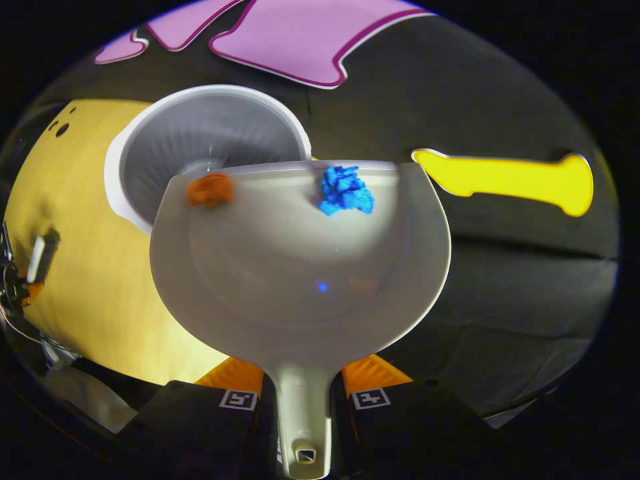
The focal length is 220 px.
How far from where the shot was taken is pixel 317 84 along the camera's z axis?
17.0cm

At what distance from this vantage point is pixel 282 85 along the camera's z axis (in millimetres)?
185

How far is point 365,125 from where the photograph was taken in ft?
0.760

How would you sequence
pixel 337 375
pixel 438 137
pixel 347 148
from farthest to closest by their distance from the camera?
pixel 347 148 → pixel 438 137 → pixel 337 375

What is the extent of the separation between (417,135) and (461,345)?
0.664 m

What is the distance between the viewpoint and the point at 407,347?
1.962 ft

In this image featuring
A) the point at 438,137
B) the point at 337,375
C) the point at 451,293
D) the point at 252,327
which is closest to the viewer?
the point at 337,375

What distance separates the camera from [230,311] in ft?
0.443

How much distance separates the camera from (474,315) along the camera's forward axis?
1.542ft

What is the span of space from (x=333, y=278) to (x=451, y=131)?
0.711 ft

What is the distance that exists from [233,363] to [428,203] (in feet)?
0.596

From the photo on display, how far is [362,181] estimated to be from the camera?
16.1cm

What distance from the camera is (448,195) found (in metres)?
0.349

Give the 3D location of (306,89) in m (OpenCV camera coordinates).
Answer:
(-0.010, -0.197, 0.186)

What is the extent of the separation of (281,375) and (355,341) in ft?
0.163

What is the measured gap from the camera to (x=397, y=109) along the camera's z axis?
17.8 centimetres

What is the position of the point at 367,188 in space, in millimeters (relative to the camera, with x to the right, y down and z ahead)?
(39, -48, 168)

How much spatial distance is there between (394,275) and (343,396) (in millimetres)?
106

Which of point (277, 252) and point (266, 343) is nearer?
point (266, 343)

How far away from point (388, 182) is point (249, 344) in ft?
0.567

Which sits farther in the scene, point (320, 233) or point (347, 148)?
point (347, 148)

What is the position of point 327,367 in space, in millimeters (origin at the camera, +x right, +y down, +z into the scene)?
(5, 76, 94)

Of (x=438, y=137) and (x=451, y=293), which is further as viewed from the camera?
(x=451, y=293)
